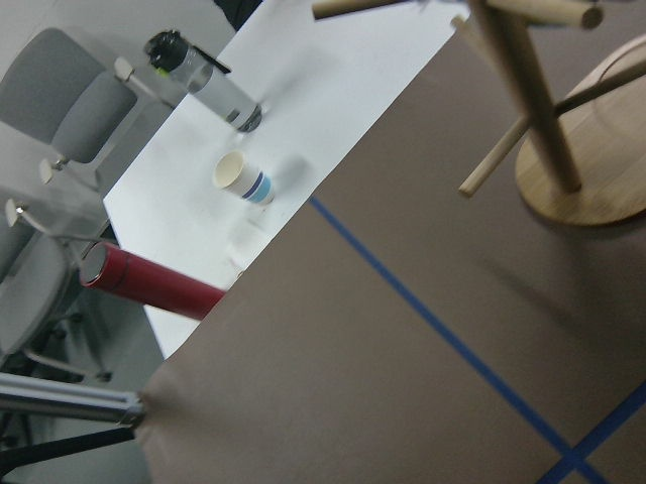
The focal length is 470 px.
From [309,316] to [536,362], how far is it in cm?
23.3

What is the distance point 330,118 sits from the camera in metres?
0.805

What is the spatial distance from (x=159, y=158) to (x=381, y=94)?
1.728ft

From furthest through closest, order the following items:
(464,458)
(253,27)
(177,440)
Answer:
1. (253,27)
2. (177,440)
3. (464,458)

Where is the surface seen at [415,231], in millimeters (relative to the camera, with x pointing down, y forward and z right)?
(-14, 503, 98)

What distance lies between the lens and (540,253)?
422mm

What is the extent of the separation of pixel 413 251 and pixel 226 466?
11.46 inches

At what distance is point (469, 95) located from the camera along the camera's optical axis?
568mm

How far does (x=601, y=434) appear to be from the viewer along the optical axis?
1.100ft

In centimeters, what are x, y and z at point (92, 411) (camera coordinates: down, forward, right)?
(20.9, 58.5, -28.8)

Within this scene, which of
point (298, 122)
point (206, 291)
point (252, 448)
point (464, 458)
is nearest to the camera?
point (464, 458)

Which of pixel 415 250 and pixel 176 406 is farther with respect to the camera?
pixel 176 406

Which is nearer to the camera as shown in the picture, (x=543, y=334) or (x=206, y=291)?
(x=543, y=334)

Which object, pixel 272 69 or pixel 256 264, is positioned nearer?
pixel 256 264

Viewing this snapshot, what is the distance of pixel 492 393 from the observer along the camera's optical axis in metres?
0.385

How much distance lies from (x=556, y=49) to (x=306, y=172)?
0.392 meters

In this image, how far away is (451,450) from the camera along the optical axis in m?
0.379

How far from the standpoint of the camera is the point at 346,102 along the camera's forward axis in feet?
2.629

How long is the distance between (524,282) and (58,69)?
5.567 ft

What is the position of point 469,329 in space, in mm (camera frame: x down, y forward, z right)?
(76, 420, 131)

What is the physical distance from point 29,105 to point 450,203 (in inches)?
64.82

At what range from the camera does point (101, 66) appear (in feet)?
5.345

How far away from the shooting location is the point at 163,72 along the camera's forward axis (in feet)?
2.650
